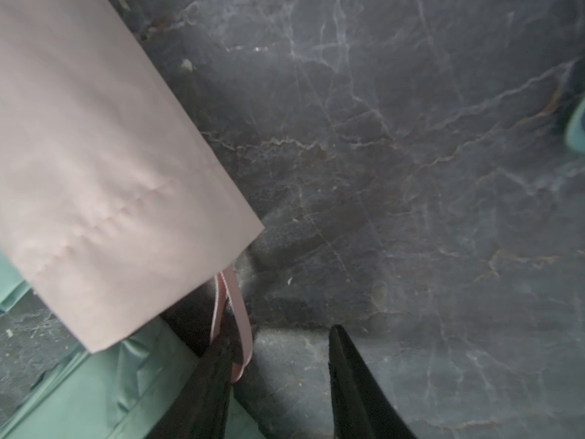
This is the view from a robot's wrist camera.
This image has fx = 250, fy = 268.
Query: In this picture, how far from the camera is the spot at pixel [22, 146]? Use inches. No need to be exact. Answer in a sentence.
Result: Seen from the camera, the spot at pixel [22, 146] lies at a depth of 2 in.
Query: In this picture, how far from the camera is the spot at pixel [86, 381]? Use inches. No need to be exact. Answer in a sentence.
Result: Seen from the camera, the spot at pixel [86, 381] lies at a depth of 3 in.
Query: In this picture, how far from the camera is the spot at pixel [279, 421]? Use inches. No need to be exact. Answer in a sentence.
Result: Seen from the camera, the spot at pixel [279, 421] lies at a depth of 5 in.
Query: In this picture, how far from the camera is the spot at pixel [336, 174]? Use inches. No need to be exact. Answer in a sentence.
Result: Seen from the camera, the spot at pixel [336, 174] lies at a depth of 4 in.
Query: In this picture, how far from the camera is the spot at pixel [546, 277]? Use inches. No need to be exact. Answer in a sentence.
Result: Seen from the camera, the spot at pixel [546, 277] lies at a depth of 4 in.
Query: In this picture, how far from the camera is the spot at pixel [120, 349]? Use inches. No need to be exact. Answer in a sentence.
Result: Seen from the camera, the spot at pixel [120, 349] lies at a depth of 3 in.
